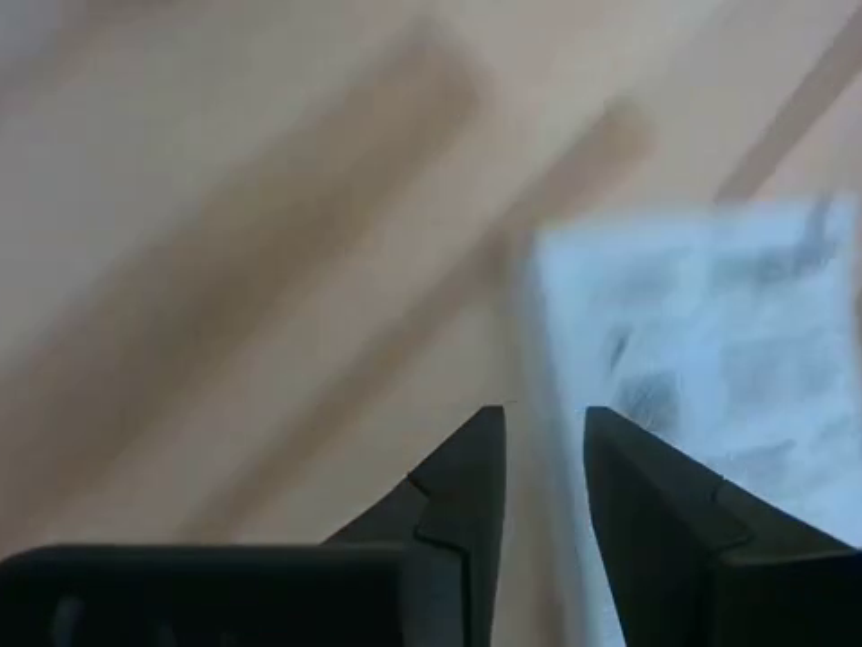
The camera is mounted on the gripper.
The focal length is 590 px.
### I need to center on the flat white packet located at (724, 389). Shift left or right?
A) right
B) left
A

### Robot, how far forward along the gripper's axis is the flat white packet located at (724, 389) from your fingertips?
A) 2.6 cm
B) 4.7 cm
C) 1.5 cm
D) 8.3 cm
A

